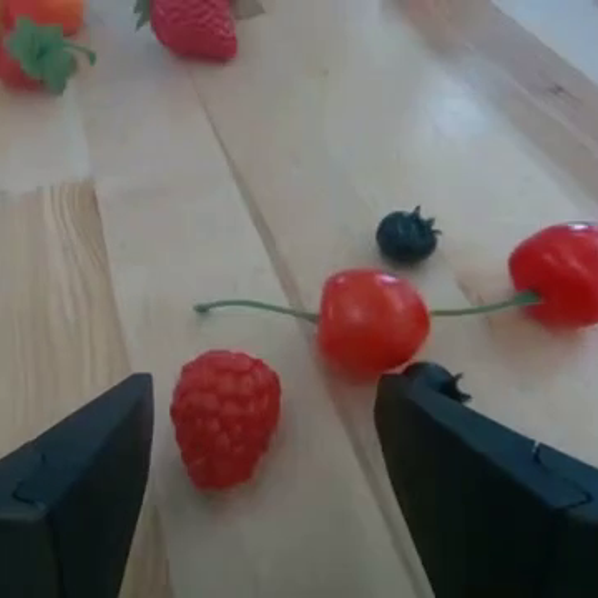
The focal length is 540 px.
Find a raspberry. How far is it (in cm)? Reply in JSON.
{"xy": [225, 414], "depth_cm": 10.5}
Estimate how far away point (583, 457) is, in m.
0.113
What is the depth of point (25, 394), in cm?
13.2
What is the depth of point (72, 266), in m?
0.155
